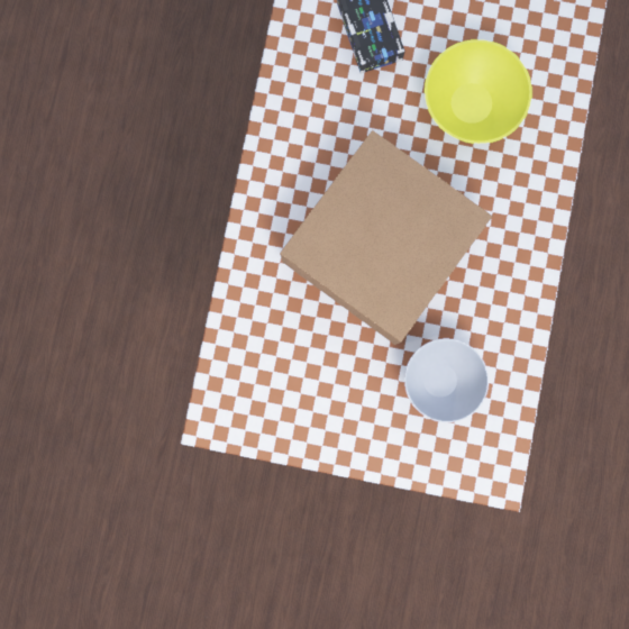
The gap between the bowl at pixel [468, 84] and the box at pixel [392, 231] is 3.0 inches.
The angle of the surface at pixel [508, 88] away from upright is 46 deg.
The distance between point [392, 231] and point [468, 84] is 12.3 inches.
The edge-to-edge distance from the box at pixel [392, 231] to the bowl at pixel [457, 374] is 1.1 inches.
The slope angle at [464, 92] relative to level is 1 deg.
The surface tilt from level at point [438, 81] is 47 deg.
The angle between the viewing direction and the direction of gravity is 5 deg.
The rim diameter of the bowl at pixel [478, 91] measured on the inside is 6.4 inches.
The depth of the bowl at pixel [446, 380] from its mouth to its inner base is 2.4 inches.
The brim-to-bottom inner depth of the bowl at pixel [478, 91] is 2.0 inches.
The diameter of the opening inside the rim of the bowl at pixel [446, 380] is 4.9 inches.
